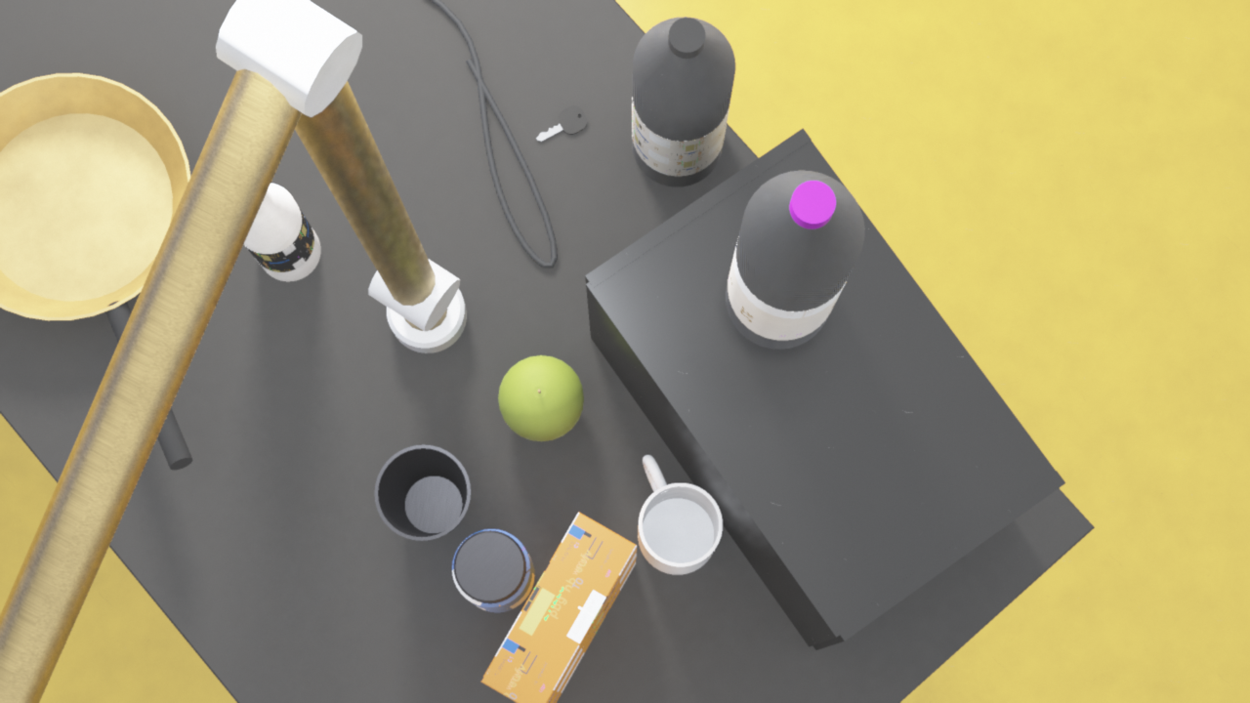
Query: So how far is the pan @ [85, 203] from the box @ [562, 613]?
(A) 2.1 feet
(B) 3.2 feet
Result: (A)
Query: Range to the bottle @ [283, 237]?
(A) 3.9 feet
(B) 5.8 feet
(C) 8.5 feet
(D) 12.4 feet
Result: (B)
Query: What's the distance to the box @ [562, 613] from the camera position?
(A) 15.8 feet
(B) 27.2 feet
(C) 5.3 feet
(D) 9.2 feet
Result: (C)
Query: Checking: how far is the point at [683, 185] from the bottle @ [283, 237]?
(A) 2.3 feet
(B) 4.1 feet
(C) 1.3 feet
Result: (C)
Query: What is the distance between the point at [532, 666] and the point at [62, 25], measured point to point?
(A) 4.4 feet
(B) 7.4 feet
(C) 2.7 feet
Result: (C)
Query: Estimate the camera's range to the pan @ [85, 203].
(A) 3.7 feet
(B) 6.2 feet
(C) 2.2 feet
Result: (B)
